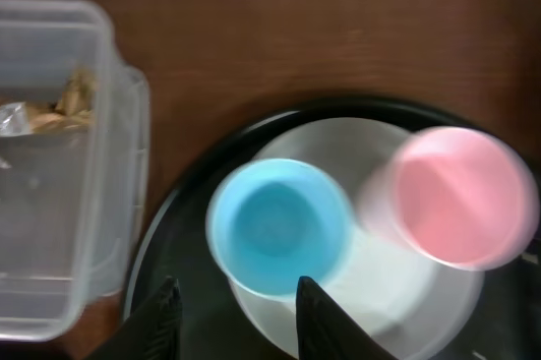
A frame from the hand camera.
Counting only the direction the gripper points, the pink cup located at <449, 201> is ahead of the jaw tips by four inches.
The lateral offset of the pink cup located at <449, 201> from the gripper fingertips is five inches to the right.
